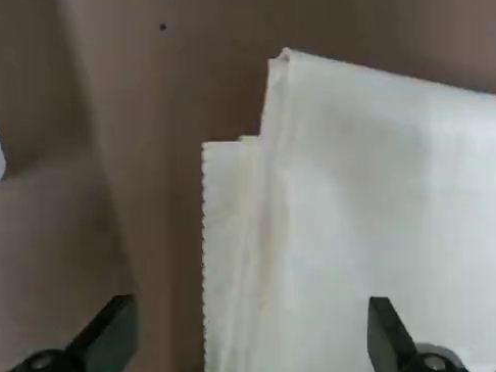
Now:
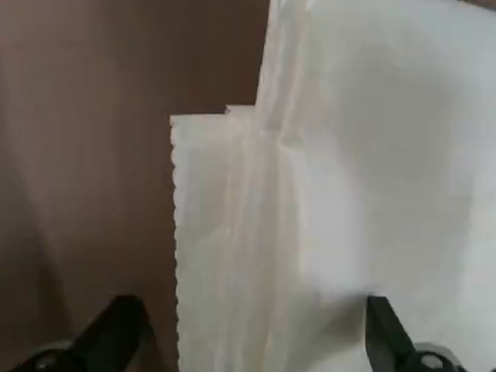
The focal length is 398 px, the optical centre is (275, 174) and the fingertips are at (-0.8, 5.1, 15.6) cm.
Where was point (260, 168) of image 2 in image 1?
[261, 183]
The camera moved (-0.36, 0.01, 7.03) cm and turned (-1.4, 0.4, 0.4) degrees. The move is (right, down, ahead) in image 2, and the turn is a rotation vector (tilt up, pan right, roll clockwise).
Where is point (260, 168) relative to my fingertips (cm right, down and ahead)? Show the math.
Same point in image 1: (261, 183)
Lens distortion: small
Without the rotation = (261, 183) rotated by (1.4, -0.4, -0.4) degrees = (258, 173)
Parallax in y = 173 - 168 = 5 px, too small to triangulate
Depth by eye ≈ 13.9 cm
Right of the camera = (x - centre x) · depth / focal length = (260 - 275) · 13.9 / 398 = -0.5 cm
Down from the camera = (y - centre y) · depth / focal length = (168 - 174) · 13.9 / 398 = -0.2 cm
From the fingertips = (right, down, depth) - fingertips = (-0.5, -0.2, 13.9) - (-0.8, 5.1, 15.6) = (0.3, -5.3, -1.7) cm
Between the fingers? no
